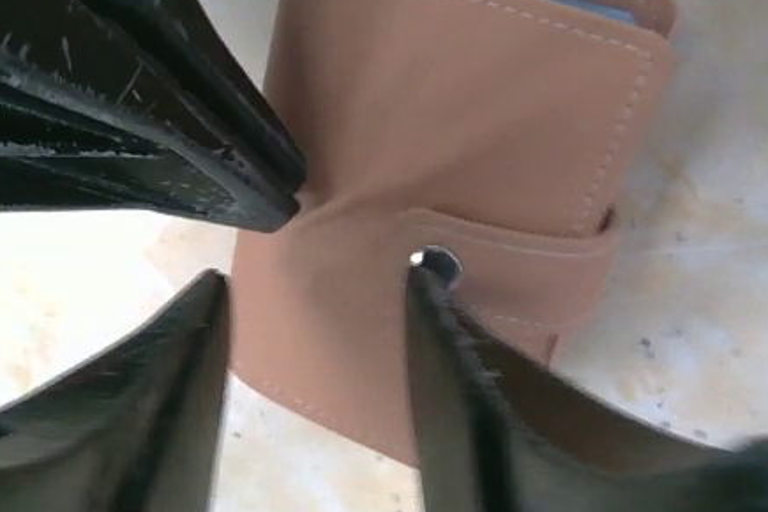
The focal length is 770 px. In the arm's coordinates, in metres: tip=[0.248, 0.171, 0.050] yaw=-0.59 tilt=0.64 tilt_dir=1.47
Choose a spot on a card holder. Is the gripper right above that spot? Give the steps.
Card holder: pixel (470, 64)
Going straight down, the gripper lands at: (331, 268)
Gap right in the image ~ 0.026 m
Gap up in the image ~ 0.044 m
Image right, in the arm's axes = (cos(yaw), sin(yaw)) = (cos(-0.59), sin(-0.59)) = (0.831, -0.556)
Image up, in the arm's axes = (-sin(yaw), cos(yaw)) = (0.556, 0.831)
Move = gap right * image right + gap up * image up = 0.026 * (0.831, -0.556) + 0.044 * (0.556, 0.831) = (0.046, 0.022) m
Goal = tip + move = (0.248, 0.171) + (0.046, 0.022) = (0.294, 0.193) m
Length of the move = sqrt(0.046**2 + 0.022**2) = 0.051 m
Lined up (within 0.02 m)? 0.051 >= 0.02, so no
